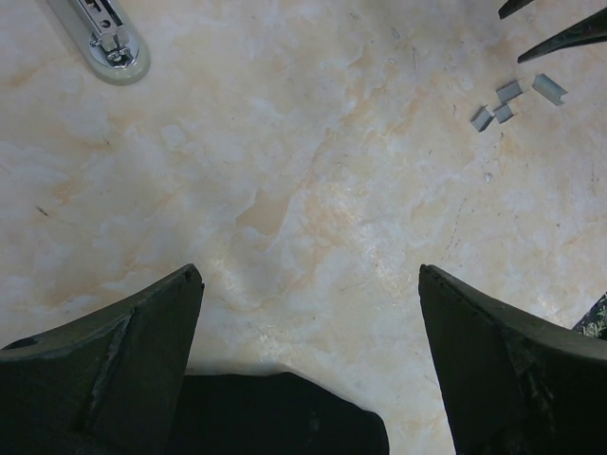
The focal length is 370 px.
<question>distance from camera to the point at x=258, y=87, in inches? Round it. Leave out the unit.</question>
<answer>10</answer>
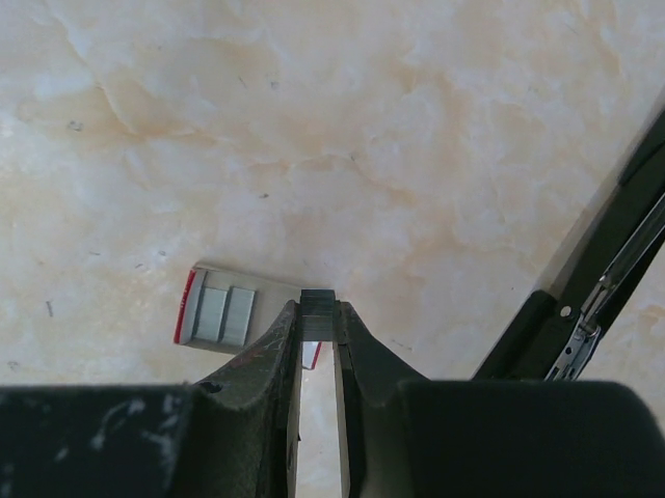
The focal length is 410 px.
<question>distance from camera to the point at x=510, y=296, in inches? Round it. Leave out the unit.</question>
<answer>9</answer>
